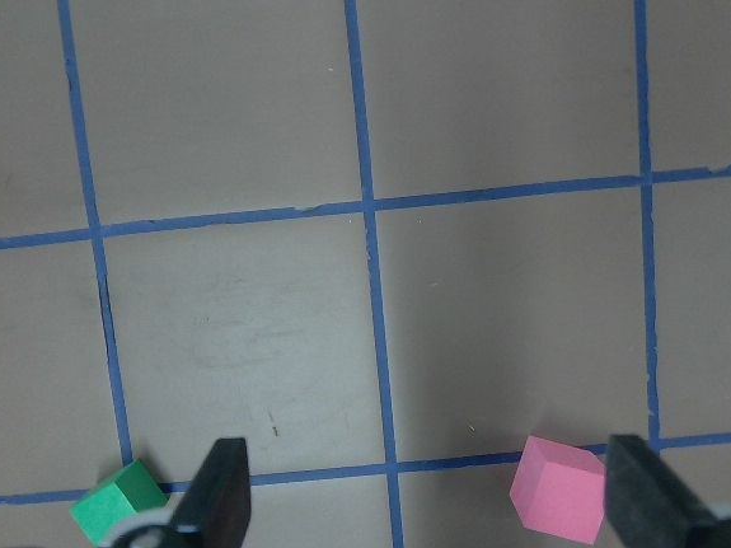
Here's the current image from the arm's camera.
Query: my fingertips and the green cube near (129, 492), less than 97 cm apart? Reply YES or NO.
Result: YES.
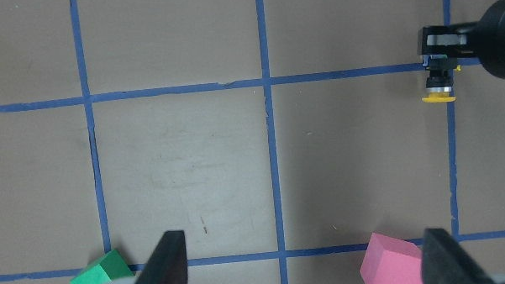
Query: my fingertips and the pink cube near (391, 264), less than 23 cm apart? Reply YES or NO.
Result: NO.
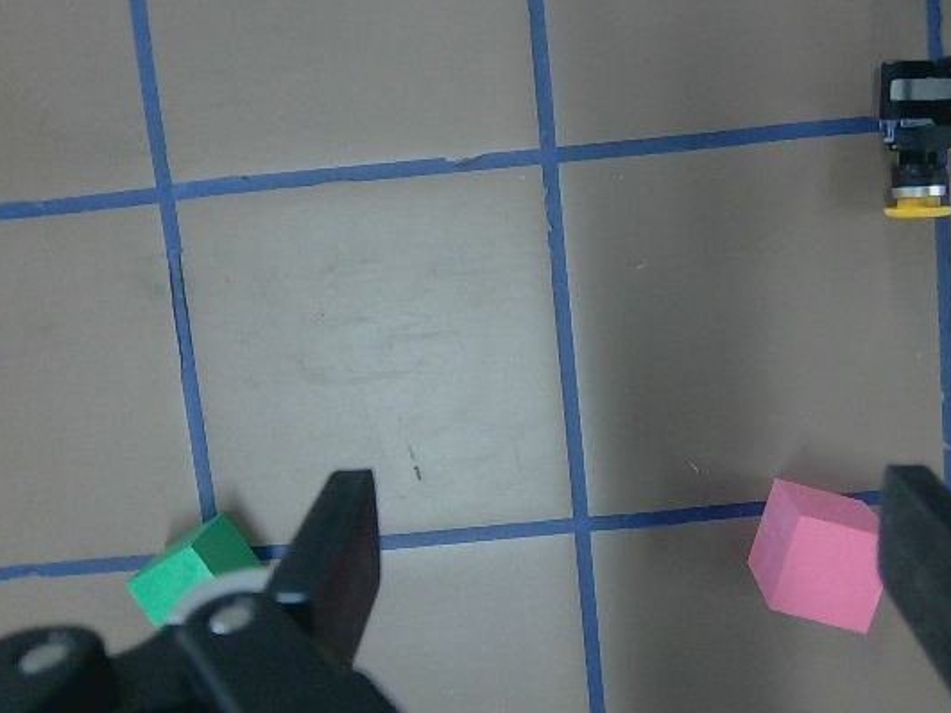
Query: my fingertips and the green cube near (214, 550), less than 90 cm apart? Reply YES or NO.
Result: YES.
